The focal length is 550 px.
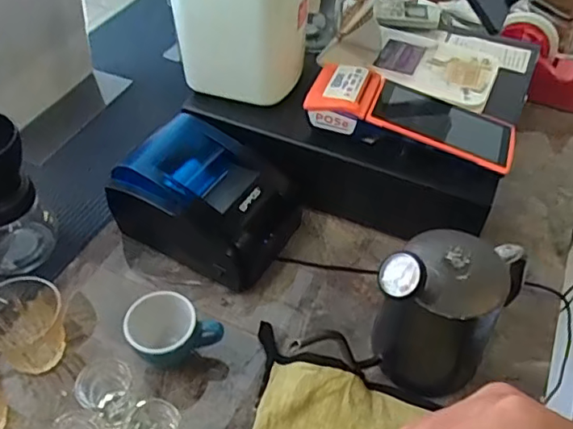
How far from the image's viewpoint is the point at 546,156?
0.771 metres

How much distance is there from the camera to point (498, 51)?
729 mm

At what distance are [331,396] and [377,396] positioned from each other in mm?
44

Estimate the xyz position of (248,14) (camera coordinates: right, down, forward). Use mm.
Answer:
(-38, -197, 544)

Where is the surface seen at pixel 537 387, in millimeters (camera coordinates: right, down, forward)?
(240, 165, 529)

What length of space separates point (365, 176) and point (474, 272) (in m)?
0.187

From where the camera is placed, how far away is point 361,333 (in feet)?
1.838

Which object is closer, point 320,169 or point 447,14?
point 320,169

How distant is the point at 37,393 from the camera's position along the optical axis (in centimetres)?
52.9

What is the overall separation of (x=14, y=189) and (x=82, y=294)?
128 mm

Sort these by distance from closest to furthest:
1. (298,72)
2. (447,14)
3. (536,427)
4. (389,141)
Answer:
(536,427) < (389,141) < (298,72) < (447,14)

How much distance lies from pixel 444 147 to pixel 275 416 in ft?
1.013

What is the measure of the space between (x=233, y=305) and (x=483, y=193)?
0.281 metres

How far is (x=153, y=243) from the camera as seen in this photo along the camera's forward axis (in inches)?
23.97

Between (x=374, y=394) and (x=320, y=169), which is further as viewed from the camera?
(x=320, y=169)

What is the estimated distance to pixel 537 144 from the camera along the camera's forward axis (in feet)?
2.649

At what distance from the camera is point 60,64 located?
0.753 m

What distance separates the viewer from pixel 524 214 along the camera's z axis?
0.681 metres

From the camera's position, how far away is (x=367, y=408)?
1.632ft

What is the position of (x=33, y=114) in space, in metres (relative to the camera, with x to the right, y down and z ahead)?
(-0.329, -0.129, 0.720)

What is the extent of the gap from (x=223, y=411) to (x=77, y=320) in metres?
0.179

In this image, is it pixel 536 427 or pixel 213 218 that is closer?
pixel 536 427

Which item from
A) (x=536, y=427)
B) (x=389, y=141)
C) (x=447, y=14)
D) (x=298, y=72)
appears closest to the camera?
(x=536, y=427)
